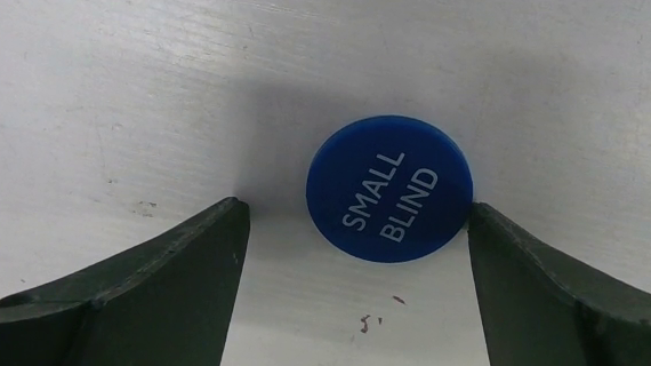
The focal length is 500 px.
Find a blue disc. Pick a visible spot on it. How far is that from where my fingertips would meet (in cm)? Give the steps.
Where the fingertips would meet: at (355, 211), depth ≈ 14.9 cm
Blue disc: at (391, 183), depth ≈ 14.4 cm
Ahead = object depth - fingertip depth = 14.4 - 14.9 = -0.5 cm
Right of the fingertips ≈ 1.0 cm
Down from the fingertips ≈ -0.9 cm
Straight-line distance = sqrt(ahead^2 + right^2 + down^2) = sqrt((-0.5)^2 + 1.0^2 + (-0.9)^2) = 1.4 cm
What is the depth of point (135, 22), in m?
0.127
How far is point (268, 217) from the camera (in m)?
0.154
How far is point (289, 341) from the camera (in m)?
0.178
